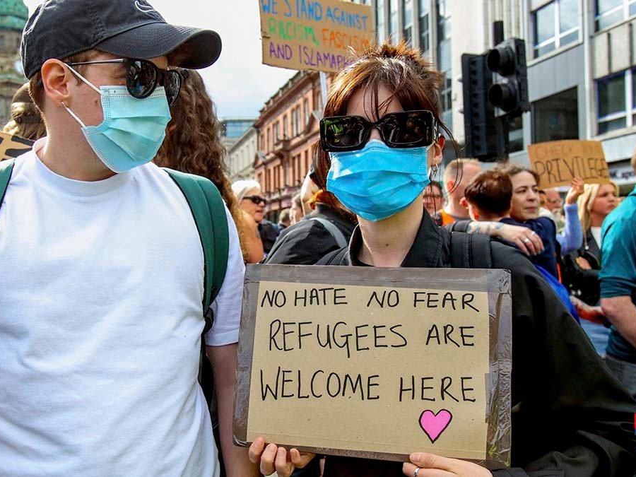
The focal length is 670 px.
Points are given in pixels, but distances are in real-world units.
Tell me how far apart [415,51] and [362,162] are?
41cm

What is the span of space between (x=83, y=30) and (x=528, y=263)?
127 cm

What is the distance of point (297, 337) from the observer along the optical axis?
5.35 feet

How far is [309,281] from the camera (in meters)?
1.64

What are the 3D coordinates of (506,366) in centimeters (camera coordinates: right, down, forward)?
(41, 28, 150)

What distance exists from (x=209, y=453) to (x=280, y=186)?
59.0 metres

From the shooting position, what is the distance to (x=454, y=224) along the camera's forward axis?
3729mm

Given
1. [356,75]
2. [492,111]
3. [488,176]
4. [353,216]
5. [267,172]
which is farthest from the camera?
[267,172]

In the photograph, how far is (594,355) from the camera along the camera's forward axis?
1650 mm

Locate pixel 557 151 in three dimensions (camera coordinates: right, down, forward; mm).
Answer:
(2375, -865, 6812)

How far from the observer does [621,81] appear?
17.7 metres

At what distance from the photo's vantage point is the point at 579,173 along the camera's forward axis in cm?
679

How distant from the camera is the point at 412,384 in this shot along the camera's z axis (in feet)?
5.08

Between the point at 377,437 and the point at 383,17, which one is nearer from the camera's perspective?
the point at 377,437

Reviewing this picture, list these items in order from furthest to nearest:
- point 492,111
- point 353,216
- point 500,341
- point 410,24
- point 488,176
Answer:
point 410,24
point 492,111
point 488,176
point 353,216
point 500,341

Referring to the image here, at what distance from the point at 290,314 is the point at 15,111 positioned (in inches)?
78.0

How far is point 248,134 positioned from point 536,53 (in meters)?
56.8

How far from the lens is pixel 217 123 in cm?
276

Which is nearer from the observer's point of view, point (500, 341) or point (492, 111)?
point (500, 341)

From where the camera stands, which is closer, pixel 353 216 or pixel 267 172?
pixel 353 216

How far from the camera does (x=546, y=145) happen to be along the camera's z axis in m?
6.80

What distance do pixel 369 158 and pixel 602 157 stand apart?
5763 millimetres

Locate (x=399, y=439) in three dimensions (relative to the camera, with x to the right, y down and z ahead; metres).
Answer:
(0.18, 0.45, 1.52)
